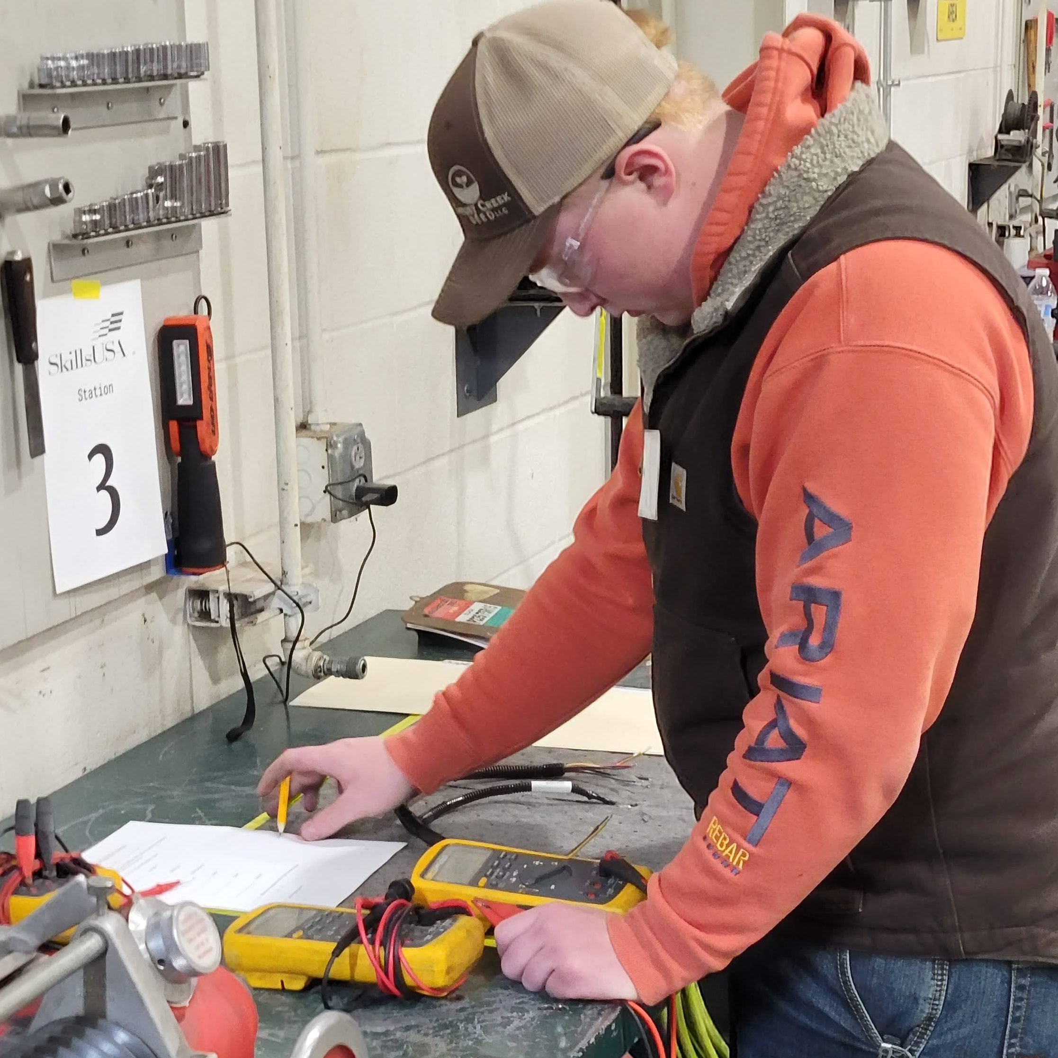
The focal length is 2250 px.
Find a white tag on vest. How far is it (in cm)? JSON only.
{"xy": [650, 475], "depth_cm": 176.0}
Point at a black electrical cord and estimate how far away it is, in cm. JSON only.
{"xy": [471, 797], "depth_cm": 199.2}
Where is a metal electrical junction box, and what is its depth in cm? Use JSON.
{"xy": [331, 470], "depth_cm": 242.9}
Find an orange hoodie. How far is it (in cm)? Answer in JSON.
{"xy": [847, 438], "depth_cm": 150.5}
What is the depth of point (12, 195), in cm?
192.8
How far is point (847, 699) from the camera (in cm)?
152.6
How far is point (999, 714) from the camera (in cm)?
164.0
